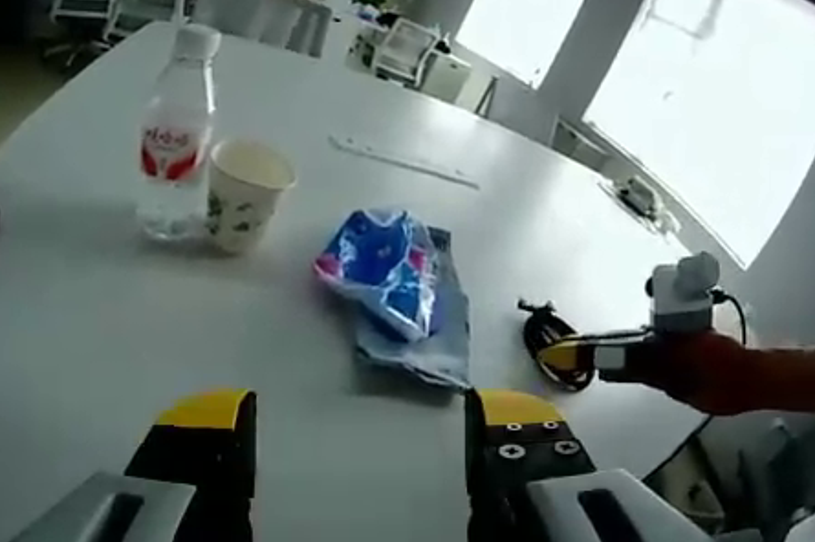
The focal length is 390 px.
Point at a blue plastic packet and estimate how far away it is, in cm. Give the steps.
Position in the image: (376, 262)
Opposite edges: (340, 229), (435, 298)
Apparent span = sqrt((435 - 340)^2 + (298 - 229)^2) = 117 px
Physical span: about 11.1 cm
Distance = focal length * physical span / apparent span = 390 * 11.1 / 117 = 37.0 cm
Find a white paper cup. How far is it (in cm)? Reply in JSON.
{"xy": [233, 222], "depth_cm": 29.6}
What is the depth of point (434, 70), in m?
3.286
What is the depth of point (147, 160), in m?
0.252
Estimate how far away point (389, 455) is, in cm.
22.7
